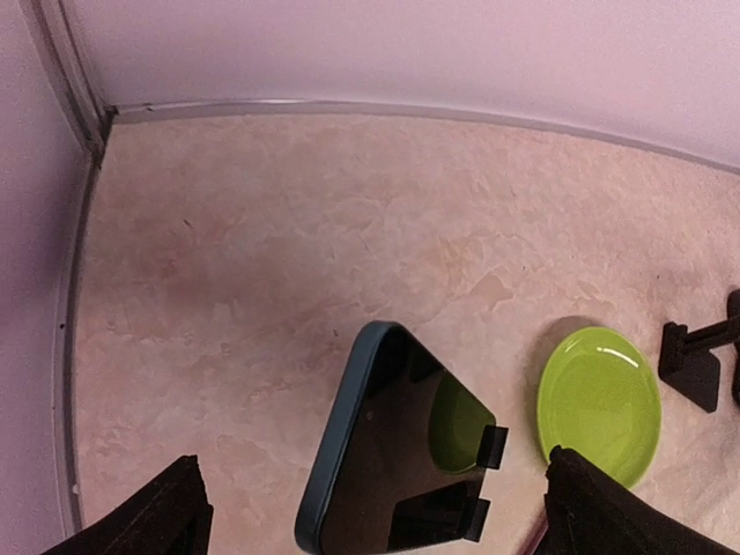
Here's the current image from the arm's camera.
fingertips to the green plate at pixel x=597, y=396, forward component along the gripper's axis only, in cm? Around 16.9 centimeters to go.
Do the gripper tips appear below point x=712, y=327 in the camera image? Yes.
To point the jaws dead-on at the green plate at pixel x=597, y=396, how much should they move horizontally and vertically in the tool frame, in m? You'd move 0.196 meters right and 0.141 meters down.
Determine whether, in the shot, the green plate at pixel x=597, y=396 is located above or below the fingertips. The green plate at pixel x=597, y=396 appears above the fingertips in the shot.
